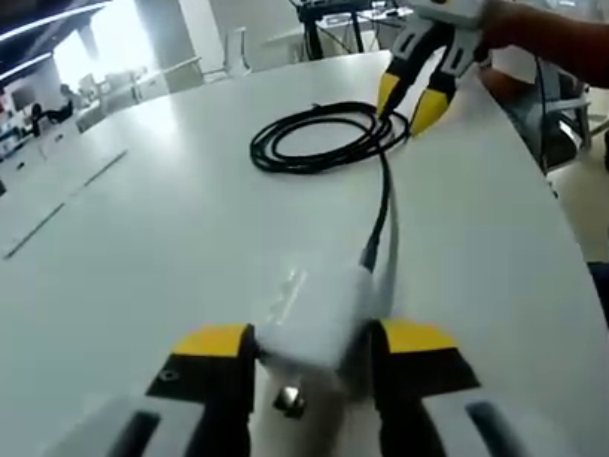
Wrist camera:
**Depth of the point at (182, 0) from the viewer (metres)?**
3.182 m

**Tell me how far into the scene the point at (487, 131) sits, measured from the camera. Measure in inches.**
9.7 in

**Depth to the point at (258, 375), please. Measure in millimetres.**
134 mm

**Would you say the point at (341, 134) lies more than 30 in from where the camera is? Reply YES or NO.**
NO

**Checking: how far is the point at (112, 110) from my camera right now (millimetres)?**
2178 mm

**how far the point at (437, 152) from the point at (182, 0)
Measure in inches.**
178.2 in

